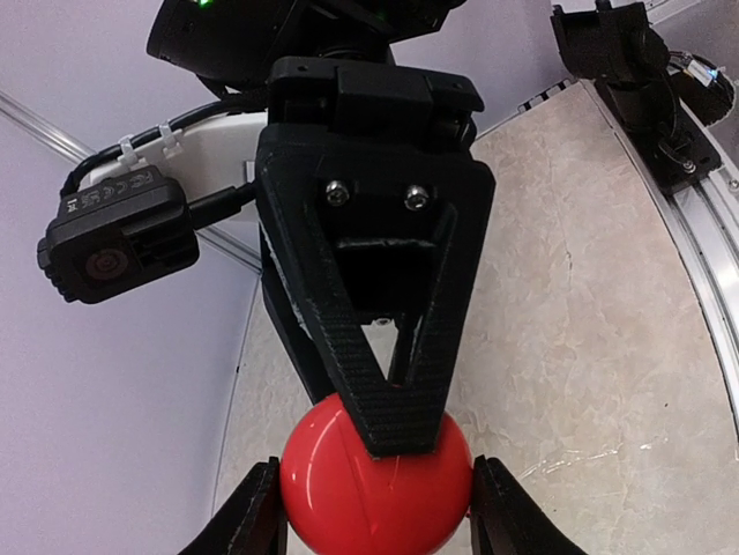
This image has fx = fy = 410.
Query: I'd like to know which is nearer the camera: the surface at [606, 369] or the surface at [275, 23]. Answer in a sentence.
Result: The surface at [275, 23] is the nearer one.
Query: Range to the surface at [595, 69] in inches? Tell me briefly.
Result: Estimated at 10.8 inches.
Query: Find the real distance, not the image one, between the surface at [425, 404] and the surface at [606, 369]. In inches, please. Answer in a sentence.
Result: It's about 10.2 inches.
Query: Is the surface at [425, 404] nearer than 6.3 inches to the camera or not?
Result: yes
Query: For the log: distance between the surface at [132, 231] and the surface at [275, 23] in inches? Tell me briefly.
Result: Approximately 4.3 inches.
